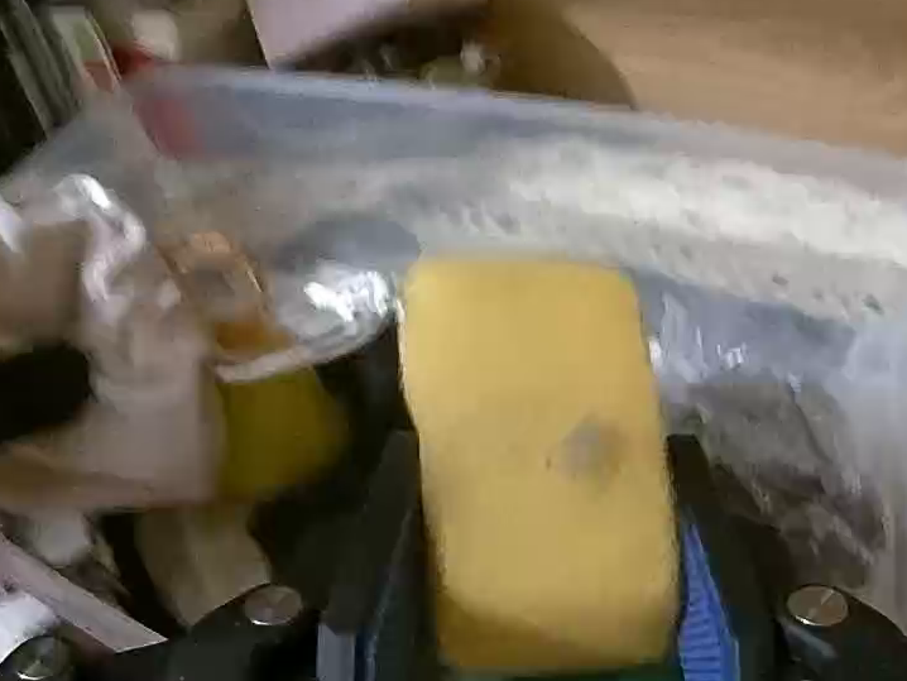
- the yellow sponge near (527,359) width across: 1.3 inches.
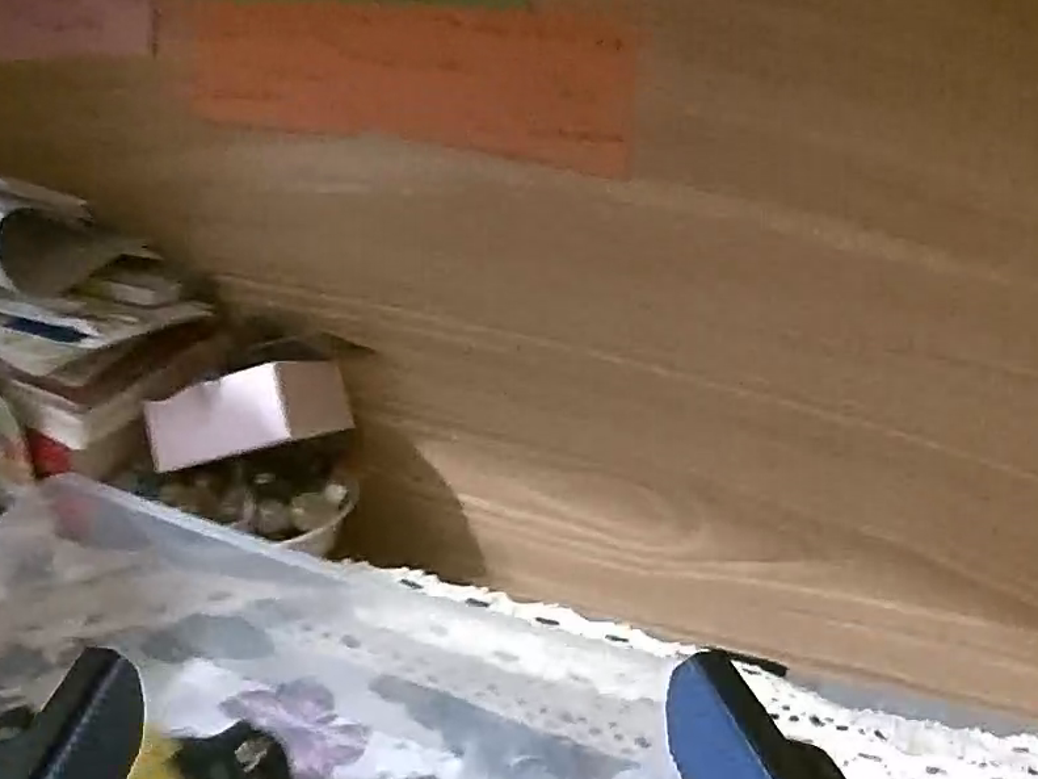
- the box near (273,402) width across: 1.3 inches.
